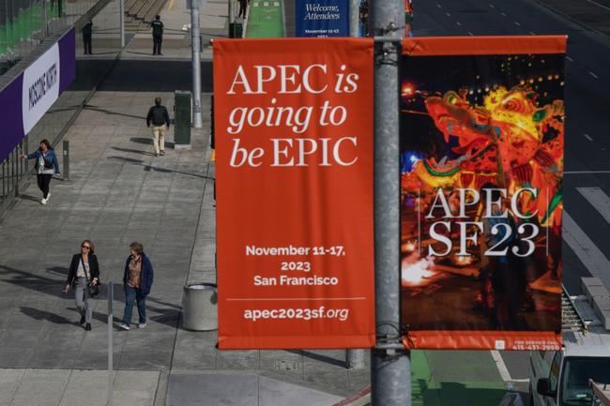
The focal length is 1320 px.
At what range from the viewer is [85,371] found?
745 inches

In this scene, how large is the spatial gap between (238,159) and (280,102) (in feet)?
1.41

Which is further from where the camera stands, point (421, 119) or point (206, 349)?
point (206, 349)

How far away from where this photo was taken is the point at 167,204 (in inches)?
1184

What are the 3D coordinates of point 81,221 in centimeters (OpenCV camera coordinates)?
(-479, 40, 2831)

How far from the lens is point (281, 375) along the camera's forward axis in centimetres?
1909

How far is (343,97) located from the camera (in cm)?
791

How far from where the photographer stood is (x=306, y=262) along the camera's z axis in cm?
816

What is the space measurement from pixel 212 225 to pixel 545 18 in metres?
41.6

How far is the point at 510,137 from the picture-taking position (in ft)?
26.2

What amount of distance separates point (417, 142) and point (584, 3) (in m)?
67.2

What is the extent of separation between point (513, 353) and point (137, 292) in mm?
5951

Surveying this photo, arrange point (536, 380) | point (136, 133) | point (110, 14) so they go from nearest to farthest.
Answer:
1. point (536, 380)
2. point (136, 133)
3. point (110, 14)

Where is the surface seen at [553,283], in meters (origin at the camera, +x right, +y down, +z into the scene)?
(1.54, 0.50, 8.20)

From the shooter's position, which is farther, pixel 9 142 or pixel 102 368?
pixel 9 142

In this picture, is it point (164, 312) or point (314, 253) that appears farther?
point (164, 312)

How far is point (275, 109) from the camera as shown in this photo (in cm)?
795

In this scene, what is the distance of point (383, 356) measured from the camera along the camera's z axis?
8.12 meters

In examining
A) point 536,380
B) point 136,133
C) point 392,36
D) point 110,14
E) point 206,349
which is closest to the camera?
point 392,36

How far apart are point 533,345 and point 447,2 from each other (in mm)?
65171

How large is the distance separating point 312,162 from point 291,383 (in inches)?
438

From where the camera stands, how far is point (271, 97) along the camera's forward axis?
312 inches

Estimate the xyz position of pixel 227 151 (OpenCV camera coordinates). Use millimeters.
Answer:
(-468, -312, 8000)
